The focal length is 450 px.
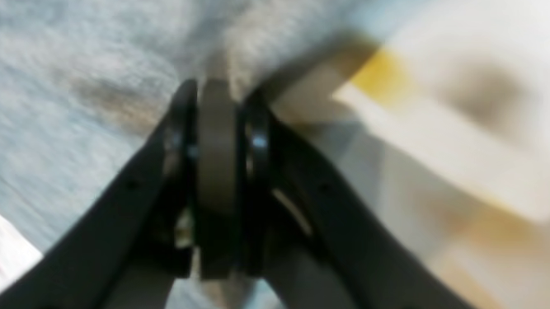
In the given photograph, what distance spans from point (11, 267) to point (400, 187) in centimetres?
20.2

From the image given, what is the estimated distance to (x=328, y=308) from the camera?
0.071 m

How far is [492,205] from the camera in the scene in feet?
0.335

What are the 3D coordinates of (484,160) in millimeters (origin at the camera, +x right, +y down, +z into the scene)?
(43, 1, 100)

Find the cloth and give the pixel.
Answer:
[111,6]

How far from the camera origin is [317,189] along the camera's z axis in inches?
3.33

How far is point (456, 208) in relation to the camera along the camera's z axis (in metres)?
0.106

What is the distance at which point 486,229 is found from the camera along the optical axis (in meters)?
0.105

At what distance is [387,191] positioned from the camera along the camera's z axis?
0.367ft

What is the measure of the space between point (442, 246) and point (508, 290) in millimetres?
16

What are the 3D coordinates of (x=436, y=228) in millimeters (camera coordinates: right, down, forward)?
(37, 17, 109)

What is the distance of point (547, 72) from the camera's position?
89mm

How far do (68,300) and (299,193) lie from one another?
4.2 cm

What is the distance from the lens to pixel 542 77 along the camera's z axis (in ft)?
0.295

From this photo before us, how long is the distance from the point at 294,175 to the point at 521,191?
1.90 inches
